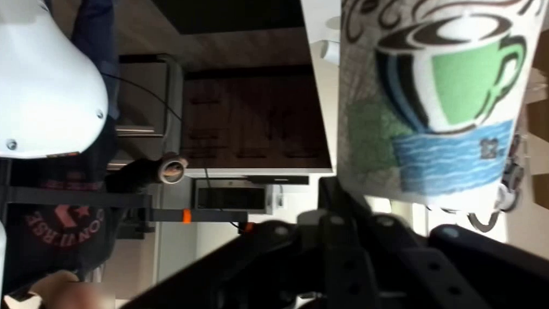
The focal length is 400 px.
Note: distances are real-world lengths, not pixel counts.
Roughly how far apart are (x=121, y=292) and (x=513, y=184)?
2949mm

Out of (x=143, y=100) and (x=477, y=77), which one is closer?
(x=477, y=77)

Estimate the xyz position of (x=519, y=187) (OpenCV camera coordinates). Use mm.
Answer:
(420, 58, 692)

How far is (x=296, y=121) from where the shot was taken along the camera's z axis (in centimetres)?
299.2

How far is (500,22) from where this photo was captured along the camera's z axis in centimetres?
10.5

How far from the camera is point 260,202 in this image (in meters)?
3.408

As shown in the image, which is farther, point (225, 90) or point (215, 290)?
point (225, 90)

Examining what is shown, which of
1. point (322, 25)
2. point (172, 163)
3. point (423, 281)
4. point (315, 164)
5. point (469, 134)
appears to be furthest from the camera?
point (315, 164)

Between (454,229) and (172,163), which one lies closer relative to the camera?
(454,229)

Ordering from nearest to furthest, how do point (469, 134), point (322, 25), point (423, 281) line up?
1. point (423, 281)
2. point (469, 134)
3. point (322, 25)

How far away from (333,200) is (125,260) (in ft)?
10.502

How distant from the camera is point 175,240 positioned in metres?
3.295

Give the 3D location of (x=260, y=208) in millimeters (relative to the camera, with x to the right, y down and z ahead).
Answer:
(-123, 465, 3402)

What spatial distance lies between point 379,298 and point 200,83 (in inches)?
128.06

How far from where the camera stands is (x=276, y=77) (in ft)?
10.107

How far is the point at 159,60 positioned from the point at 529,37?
312.2cm

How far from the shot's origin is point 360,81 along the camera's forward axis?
0.407 ft

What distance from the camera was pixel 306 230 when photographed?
0.130 m

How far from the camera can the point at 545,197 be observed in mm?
690

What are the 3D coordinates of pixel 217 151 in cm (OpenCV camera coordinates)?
(-45.2, -2.2, 311.0)

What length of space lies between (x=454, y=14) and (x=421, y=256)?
0.207 feet

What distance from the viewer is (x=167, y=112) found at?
298.7 cm

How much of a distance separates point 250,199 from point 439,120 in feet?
10.998
